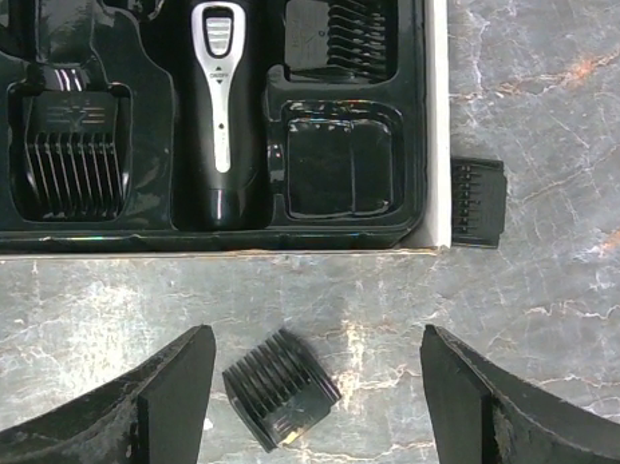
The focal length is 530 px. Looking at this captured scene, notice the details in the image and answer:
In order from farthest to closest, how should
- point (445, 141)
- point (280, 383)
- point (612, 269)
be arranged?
point (612, 269)
point (280, 383)
point (445, 141)

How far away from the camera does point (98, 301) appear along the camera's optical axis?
0.279 meters

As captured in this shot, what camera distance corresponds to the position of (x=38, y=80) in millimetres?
240

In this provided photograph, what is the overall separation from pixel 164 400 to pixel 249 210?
15.4 centimetres

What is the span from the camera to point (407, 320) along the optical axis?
287mm

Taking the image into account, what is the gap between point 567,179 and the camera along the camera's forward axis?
299 mm

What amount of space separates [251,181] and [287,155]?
2.1 cm

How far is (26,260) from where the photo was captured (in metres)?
0.279

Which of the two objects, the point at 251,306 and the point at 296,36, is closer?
the point at 296,36

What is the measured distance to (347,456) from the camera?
280 mm

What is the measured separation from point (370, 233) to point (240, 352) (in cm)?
10.2

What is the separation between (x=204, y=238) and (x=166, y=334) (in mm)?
78

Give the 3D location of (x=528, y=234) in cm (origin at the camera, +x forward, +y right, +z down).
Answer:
(29.5, 12.4, 0.2)

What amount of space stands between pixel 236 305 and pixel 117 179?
90 millimetres

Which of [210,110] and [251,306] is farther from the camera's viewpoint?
[251,306]

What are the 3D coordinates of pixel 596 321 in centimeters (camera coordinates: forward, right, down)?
(29.3, 16.5, 5.2)

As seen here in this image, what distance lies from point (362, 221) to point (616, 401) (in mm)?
192

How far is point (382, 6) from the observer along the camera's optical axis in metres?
0.252

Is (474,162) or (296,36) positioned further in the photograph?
(474,162)

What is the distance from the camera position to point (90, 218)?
0.239 meters

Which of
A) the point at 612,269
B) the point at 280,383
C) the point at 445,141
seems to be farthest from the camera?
the point at 612,269

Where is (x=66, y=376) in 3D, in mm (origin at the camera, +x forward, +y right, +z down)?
(275, -129, 77)

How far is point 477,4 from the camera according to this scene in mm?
304
